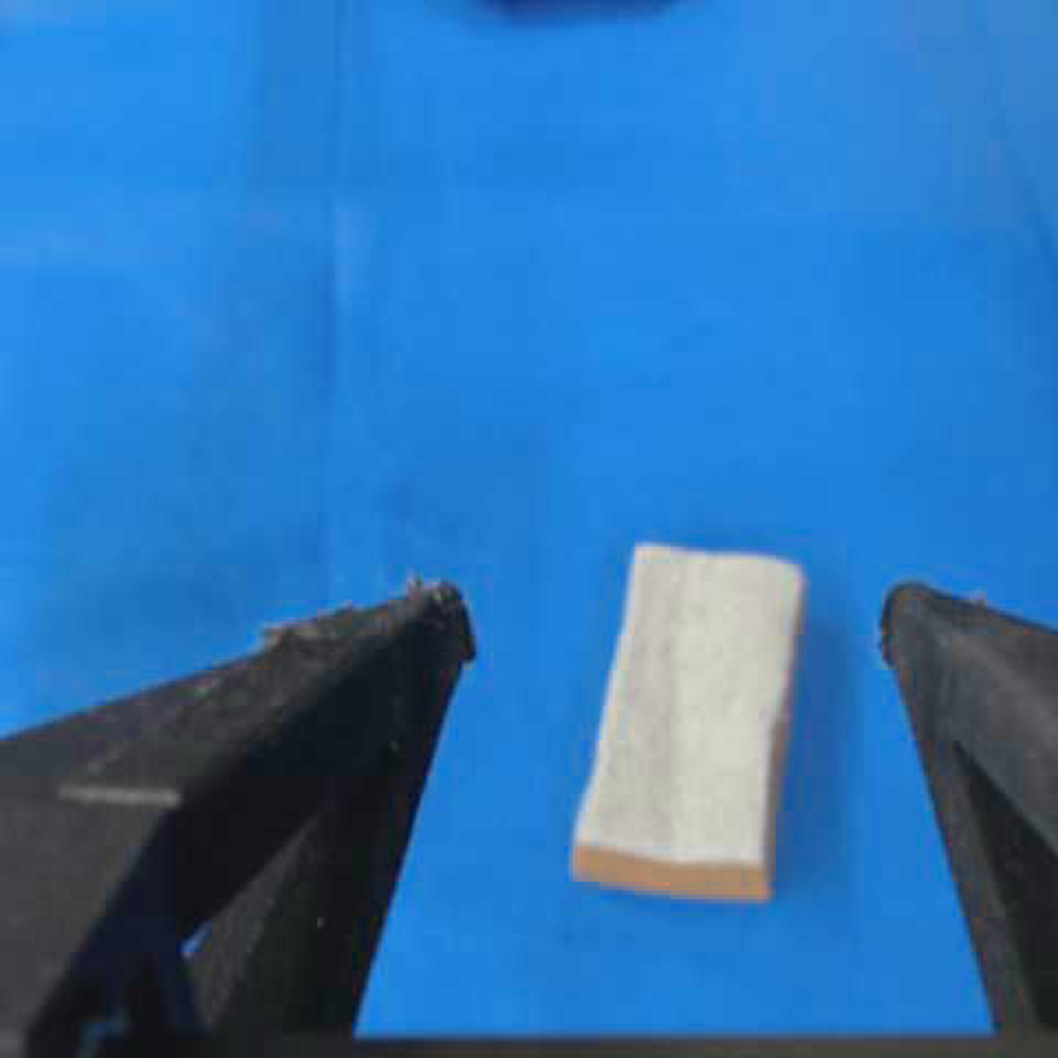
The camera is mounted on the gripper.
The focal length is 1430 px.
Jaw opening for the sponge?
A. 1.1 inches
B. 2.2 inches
B
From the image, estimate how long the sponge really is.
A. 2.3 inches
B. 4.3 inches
B
